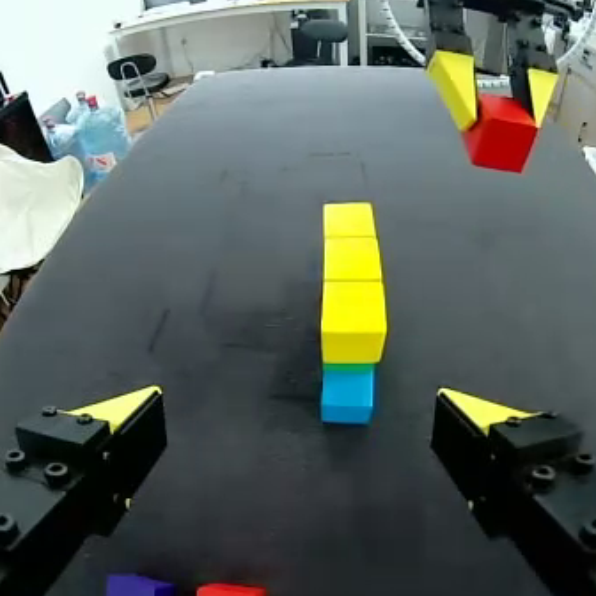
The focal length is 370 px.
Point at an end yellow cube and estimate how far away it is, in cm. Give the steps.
Location: (353, 321)
Edges: (353, 282), (353, 362)
Apparent size = 362 - 282 = 80 px
Real size ≈ 4.0 cm
Depth = focal length × real size / apparent size = 370 × 4.0 / 80 = 18.5 cm
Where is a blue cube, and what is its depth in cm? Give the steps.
Location: (348, 384)
Edges: (321, 394), (373, 394)
Apparent size = 373 - 321 = 52 px
Real size ≈ 3.0 cm
Depth = focal length × real size / apparent size = 370 × 3.0 / 52 = 21.3 cm
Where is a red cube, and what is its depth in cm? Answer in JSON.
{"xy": [502, 135], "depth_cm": 15.6}
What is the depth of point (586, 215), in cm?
33.8
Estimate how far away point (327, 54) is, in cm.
211.7
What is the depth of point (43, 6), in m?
1.589
